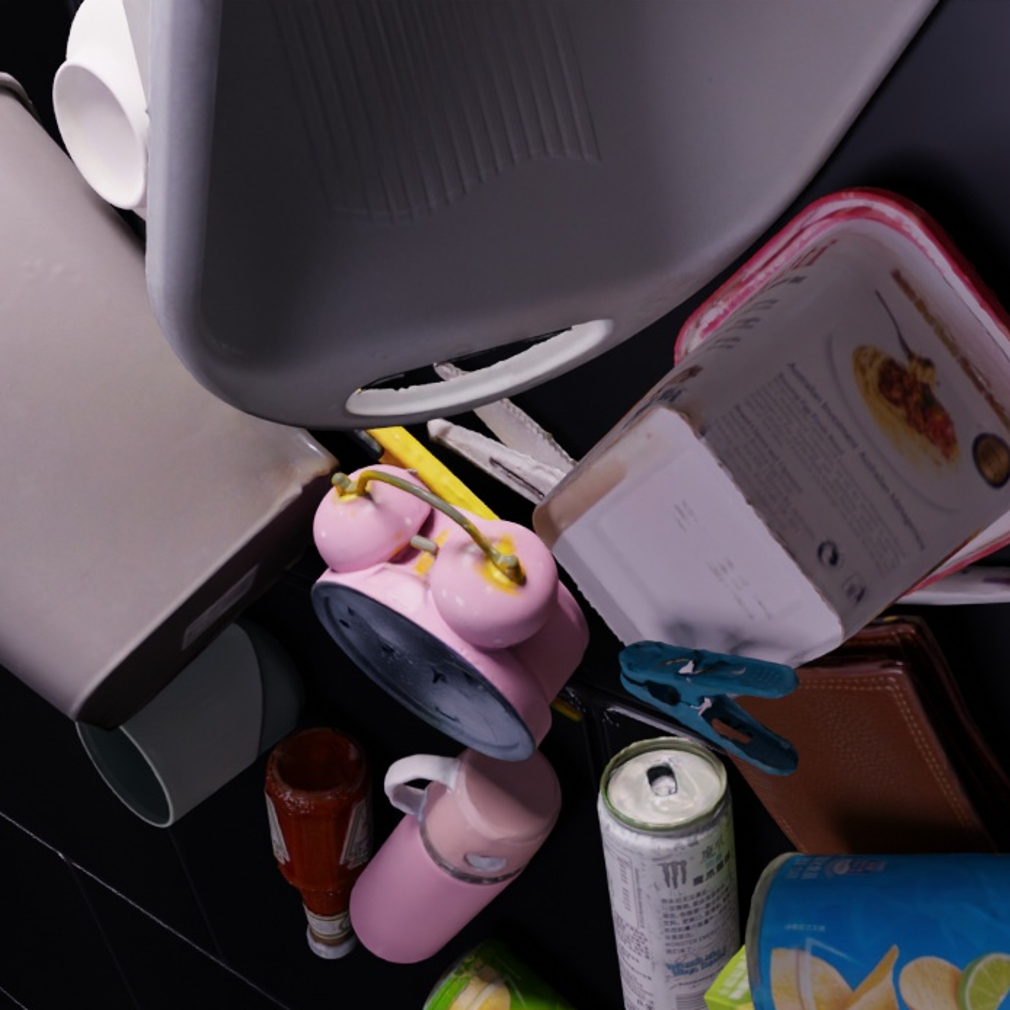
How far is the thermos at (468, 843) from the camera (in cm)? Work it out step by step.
Edge pixels: (422, 754), (422, 961)
Real size across the view: about 11.0 cm
Size in the image = 961 - 754 = 207 px
Focal length: about 1340 px
Depth = focal length * real size / size in the image = 1340 * 11.0 / 207 = 71.2 cm
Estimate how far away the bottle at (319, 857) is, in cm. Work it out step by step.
Edge pixels: (313, 727), (327, 960)
Real size across the view: about 14.5 cm
Size in the image = sqrt((327 - 313)^2 + (960 - 727)^2) = 233 px
Depth = focal length * real size / size in the image = 1340 * 14.5 / 233 = 83.4 cm
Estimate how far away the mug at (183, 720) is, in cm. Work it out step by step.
Edge pixels: (107, 787), (295, 666)
Real size across the view: about 12.9 cm
Size in the image = sqrt((295 - 107)^2 + (787 - 666)^2) = 224 px
Depth = focal length * real size / size in the image = 1340 * 12.9 / 224 = 77.2 cm
